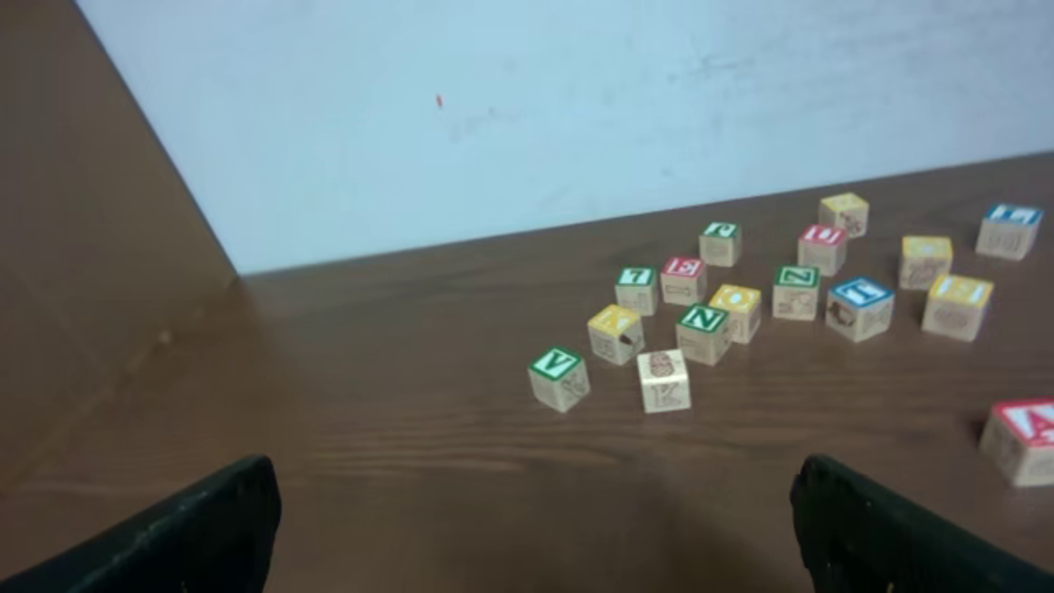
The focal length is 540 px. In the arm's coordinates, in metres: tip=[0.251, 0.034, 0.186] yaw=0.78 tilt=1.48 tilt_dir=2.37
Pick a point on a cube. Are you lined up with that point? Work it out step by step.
Cube: pixel (957, 302)
Spot straight below the gripper: below the picture
Offset right in the picture ~ 0.255 m
Offset up in the picture ~ 0.229 m
Picture right, in the arm's axes = (cos(yaw), sin(yaw)) = (cos(0.78), sin(0.78)) = (0.711, 0.703)
Picture up, in the arm's axes = (-sin(yaw), cos(yaw)) = (-0.703, 0.711)
Move = offset right * picture right + offset up * picture up = 0.255 * (0.711, 0.703) + 0.229 * (-0.703, 0.711) = (0.020, 0.342) m
Target = tip + move = (0.251, 0.034) + (0.020, 0.342) = (0.271, 0.376) m
Distance to move = sqrt(0.020**2 + 0.342**2) = 0.343 m
Lined up (within 0.02 m)? 0.343 >= 0.02, so no
